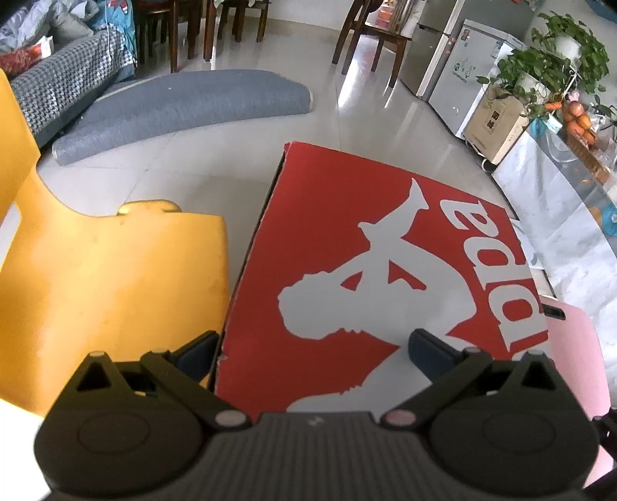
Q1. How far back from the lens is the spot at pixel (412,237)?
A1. 8.0in

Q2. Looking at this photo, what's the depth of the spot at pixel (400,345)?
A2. 5.9in

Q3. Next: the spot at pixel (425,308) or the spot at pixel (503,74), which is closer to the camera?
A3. the spot at pixel (425,308)

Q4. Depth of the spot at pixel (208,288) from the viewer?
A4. 10.9in

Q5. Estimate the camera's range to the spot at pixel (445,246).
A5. 8.0in

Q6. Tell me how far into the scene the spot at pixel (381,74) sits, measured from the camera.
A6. 74.9in

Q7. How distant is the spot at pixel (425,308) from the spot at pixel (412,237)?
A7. 2.3in

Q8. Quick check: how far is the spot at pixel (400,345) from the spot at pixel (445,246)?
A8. 3.7in

